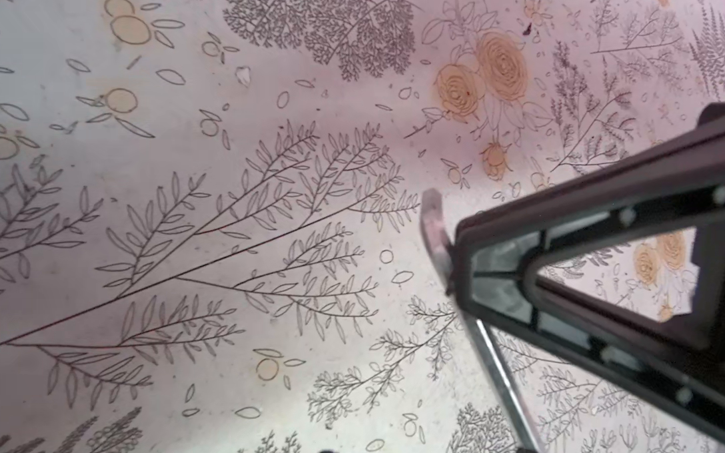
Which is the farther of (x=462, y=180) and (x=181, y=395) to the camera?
(x=462, y=180)

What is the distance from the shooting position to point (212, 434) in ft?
0.51

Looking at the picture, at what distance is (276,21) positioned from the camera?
18.9cm

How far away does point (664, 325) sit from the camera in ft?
0.33

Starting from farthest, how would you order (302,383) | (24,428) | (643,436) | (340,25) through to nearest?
(643,436)
(340,25)
(302,383)
(24,428)

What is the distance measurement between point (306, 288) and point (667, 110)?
32.4cm

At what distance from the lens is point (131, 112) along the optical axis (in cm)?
16.1

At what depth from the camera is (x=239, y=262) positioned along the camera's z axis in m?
0.17

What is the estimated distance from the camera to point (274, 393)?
16.7 centimetres

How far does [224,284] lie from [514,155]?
0.525 feet

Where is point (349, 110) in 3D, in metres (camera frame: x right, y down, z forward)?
(-0.004, -0.047, 0.197)

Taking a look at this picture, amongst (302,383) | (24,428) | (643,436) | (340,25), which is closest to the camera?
(24,428)

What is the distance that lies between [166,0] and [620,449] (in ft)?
0.99

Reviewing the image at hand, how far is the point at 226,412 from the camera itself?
0.523 feet

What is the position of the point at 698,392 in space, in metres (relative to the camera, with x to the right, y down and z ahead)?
(0.063, 0.029, 0.075)

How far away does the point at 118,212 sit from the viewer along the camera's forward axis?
155mm

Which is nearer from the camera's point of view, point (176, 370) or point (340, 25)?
point (176, 370)

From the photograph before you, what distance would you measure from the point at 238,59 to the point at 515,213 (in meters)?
0.14

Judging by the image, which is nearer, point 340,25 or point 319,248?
point 319,248

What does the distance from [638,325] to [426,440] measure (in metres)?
0.12

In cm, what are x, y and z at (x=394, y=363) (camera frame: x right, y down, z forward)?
(1.5, 5.3, 18.8)

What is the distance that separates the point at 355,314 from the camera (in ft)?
0.60

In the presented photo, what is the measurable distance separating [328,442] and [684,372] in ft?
0.42
